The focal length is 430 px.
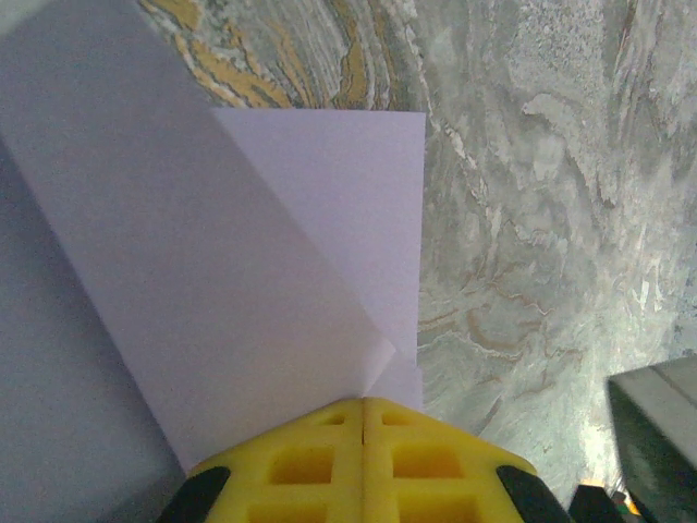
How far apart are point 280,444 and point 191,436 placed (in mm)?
14

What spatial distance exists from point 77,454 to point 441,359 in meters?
0.087

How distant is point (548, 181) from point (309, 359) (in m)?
0.109

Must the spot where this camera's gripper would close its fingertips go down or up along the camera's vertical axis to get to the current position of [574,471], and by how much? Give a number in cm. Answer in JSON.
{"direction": "down", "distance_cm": 9.8}

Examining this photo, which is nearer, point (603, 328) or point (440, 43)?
point (440, 43)

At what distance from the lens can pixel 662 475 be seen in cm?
9.3

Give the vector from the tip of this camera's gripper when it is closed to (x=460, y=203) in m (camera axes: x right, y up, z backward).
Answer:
(0.026, 0.050, -0.015)

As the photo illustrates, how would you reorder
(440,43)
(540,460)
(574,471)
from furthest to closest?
(574,471) > (540,460) > (440,43)

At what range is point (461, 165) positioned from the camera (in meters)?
0.105

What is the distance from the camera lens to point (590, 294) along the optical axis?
21.0 centimetres

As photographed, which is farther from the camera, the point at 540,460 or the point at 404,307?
the point at 540,460

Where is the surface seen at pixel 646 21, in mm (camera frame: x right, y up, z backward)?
(128, 105, -185)

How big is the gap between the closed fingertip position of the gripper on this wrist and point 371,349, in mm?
16

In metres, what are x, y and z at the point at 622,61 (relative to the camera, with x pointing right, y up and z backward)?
(0.110, 0.082, -0.174)

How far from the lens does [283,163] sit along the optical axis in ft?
0.222

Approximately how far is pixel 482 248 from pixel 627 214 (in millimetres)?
158

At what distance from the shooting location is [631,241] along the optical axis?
9.82 inches

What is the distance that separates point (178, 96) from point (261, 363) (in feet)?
0.141

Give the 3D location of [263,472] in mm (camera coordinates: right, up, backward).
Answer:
(-14, -32, -64)

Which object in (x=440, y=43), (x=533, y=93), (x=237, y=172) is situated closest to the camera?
(x=237, y=172)

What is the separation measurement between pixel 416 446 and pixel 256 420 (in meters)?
0.028

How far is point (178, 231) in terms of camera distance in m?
0.058

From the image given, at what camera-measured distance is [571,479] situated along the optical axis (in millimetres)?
269

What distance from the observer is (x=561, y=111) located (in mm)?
141

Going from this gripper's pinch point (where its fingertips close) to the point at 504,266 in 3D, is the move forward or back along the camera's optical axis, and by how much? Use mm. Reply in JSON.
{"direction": "forward", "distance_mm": 41}

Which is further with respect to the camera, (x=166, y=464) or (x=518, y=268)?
(x=518, y=268)

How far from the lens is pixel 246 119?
62 mm
